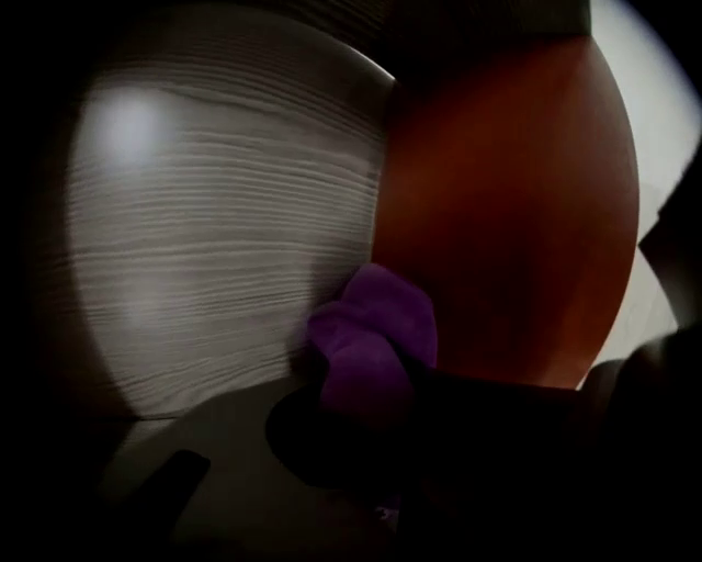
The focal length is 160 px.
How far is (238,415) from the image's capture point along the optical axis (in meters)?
0.077
